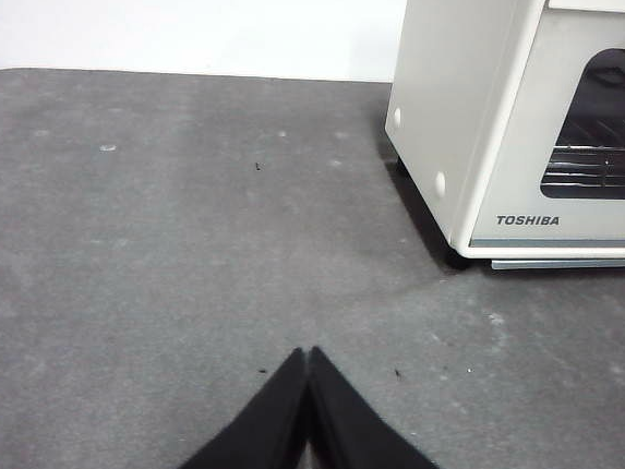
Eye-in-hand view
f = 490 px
Operator: How far away does the spot at 528,58 sit from the point where this was shot in cm? Just the number.
Robot: 25.2
Operator: Find the distance between the spot at 528,355 and the camera. Use cm. Just the number.
Robot: 29.2
Operator: I'd like to know the distance between the spot at 528,355 and the spot at 130,149. Use cm. Just the number.
Robot: 38.1
Operator: From where the camera sits, does the spot at 130,149 lie nearer than the spot at 427,5? Write 1 for yes and 0 for no.
Robot: 0
